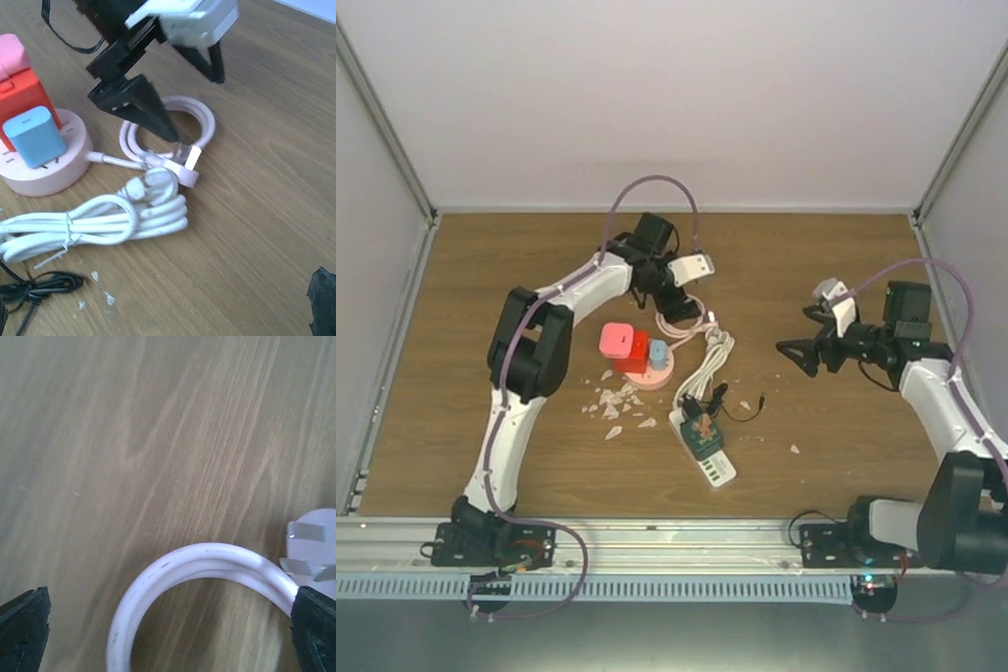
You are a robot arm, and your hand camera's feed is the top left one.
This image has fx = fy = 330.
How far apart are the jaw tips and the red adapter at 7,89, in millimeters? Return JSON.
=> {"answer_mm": 267}
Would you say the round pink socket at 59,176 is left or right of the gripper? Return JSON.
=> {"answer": "left"}
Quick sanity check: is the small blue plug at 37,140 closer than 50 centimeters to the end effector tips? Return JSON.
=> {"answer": true}
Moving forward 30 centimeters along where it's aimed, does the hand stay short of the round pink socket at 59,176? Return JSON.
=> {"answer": false}
